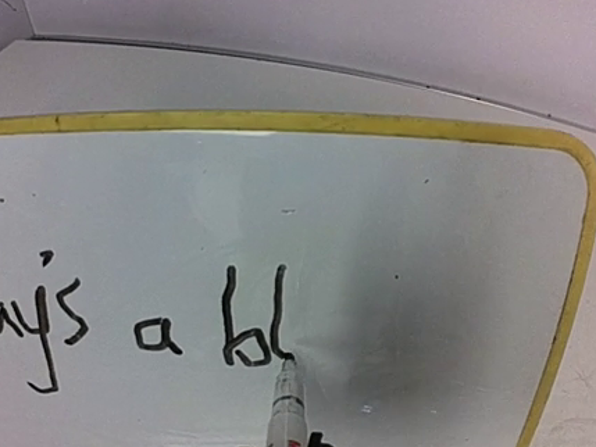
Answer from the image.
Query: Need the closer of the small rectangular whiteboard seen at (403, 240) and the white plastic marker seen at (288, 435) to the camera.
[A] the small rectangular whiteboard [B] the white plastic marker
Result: [B] the white plastic marker
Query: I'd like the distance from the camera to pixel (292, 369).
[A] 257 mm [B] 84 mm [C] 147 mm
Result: [C] 147 mm
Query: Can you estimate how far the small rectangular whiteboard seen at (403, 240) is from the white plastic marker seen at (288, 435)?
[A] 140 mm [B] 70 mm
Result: [B] 70 mm
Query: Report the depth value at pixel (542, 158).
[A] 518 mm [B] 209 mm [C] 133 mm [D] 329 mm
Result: [C] 133 mm
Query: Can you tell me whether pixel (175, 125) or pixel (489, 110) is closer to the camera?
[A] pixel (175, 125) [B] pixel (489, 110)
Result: [A] pixel (175, 125)
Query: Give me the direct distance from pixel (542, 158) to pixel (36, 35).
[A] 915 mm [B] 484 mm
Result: [A] 915 mm
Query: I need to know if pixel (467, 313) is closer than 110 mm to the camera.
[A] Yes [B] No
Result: [B] No
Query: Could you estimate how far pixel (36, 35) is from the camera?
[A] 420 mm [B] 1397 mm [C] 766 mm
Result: [C] 766 mm
